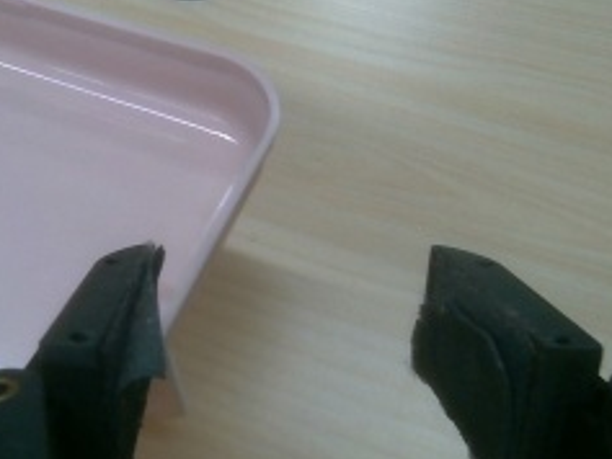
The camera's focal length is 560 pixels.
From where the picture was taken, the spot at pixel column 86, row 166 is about 18cm away.
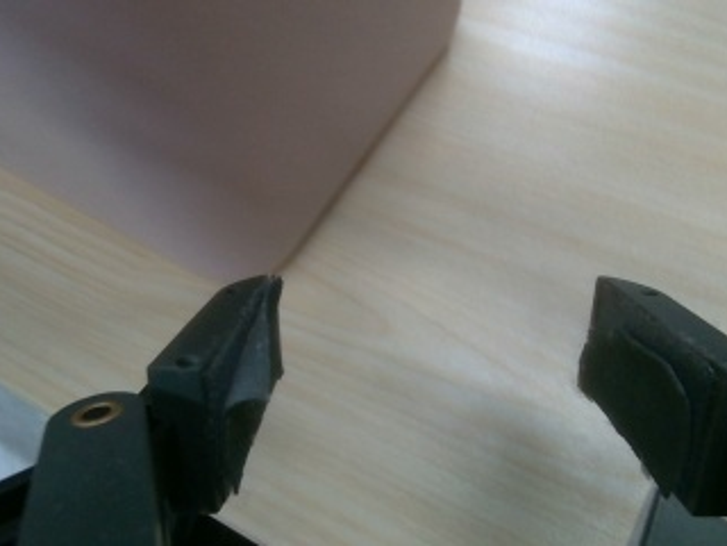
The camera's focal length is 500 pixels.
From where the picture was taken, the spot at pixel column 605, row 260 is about 15cm away.
